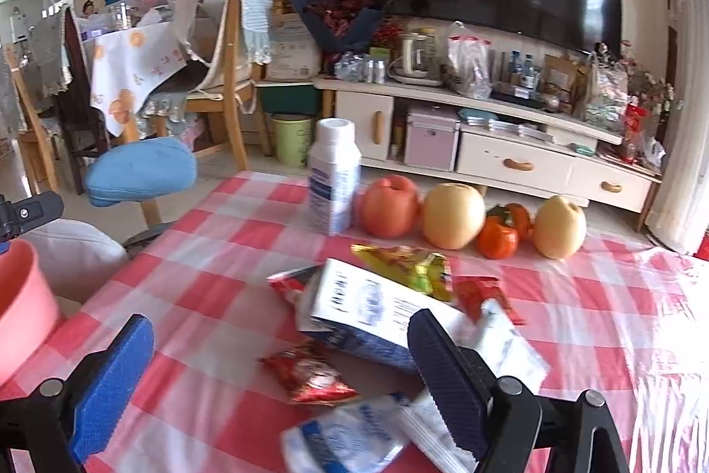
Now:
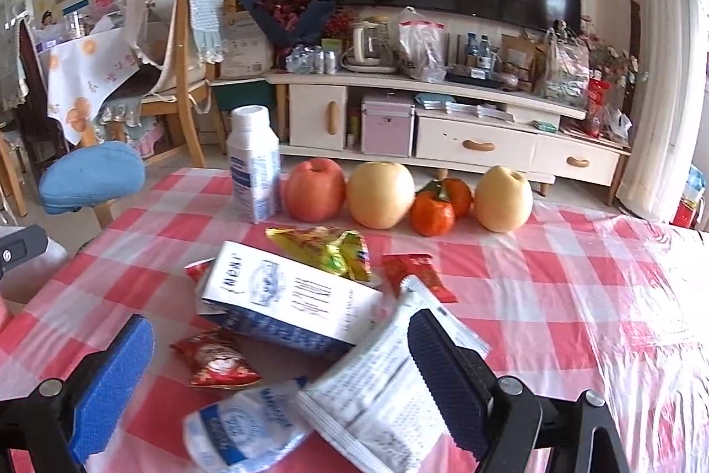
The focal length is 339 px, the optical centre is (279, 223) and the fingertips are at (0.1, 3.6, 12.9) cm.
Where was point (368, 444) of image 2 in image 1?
[458, 454]
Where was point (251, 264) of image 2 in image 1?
[355, 283]
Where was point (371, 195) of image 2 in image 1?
[446, 217]
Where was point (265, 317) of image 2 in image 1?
[372, 336]
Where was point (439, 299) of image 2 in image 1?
[512, 321]
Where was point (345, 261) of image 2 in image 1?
[429, 281]
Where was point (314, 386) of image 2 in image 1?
[417, 403]
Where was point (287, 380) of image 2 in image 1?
[382, 395]
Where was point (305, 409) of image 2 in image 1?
[408, 424]
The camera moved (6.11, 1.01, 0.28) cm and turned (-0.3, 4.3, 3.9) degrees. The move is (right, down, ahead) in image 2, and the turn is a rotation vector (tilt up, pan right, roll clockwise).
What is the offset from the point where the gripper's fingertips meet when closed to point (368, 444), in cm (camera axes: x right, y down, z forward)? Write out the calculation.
Same point in image 1: (458, 454)
Lens distortion: too large to triangulate
Estimated depth ≈ 16.6 cm
Right of the camera ≈ 5.3 cm
Down from the camera ≈ 13.3 cm
Offset = (right, down, depth) − fingertips = (5.3, 13.3, 16.6) − (0.1, 3.6, 12.9) = (5.2, 9.7, 3.7) cm
Between the fingers? no
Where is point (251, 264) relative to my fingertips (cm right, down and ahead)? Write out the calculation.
Same point in image 1: (355, 283)
Lens distortion: small
Corrected for the turn = (355, 283) rotated by (0.3, -4.3, -3.9) degrees = (332, 276)
Shift in x = 332 − 251 = 81 px
Pixels from centre = 332 − 279 = 53 px
Depth = (focal length × move right − pixels from centre × move ahead) / shift = (339 × 6.11 − 53 × 0.28) / 81 = (2071.29 − 14.84) / 81 = 2056.45 / 81 = 25.4 cm
Right of the camera = (x − centre x) × depth / focal length = (251 − 279) × 25.4 / 339 = -2.1 cm
Down from the camera = (y − centre y) × depth / focal length = (264 − 223) × 25.4 / 339 = 3.1 cm
Offset = (right, down, depth) − fingertips = (-2.1, 3.1, 25.4) − (0.1, 3.6, 12.9) = (-2.2, -0.5, 12.5) cm
Between the fingers? no
